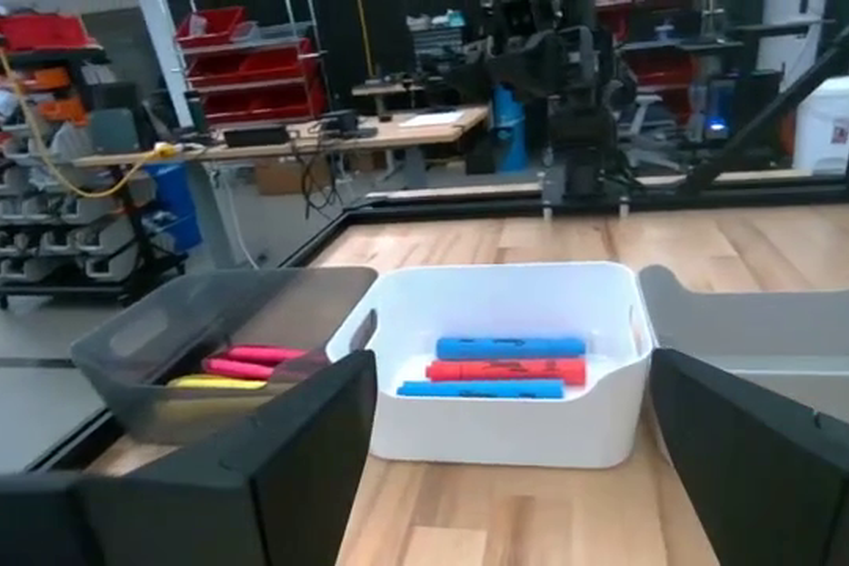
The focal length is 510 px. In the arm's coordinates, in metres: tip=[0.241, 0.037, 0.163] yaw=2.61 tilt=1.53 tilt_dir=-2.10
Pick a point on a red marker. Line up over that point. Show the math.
Red marker: at (568, 368)
Where the gripper would land: below the image
Offset right in the image ~ 0.045 m
Offset up in the image ~ 0.227 m
Image right, in the arm's axes = (cos(yaw), sin(yaw)) = (cos(2.61), sin(2.61)) = (-0.862, 0.507)
Image up, in the arm's axes = (-sin(yaw), cos(yaw)) = (-0.507, -0.862)
Move = offset right * image right + offset up * image up = 0.045 * (-0.862, 0.507) + 0.227 * (-0.507, -0.862) = (-0.154, -0.173) m
New position = tip + move = (0.241, 0.037) + (-0.154, -0.173) = (0.087, -0.136) m
Length of the move = sqrt((-0.154)**2 + (-0.173)**2) = 0.232 m
Lined up to begin with (within 0.02 m)? 0.232 >= 0.02, so no
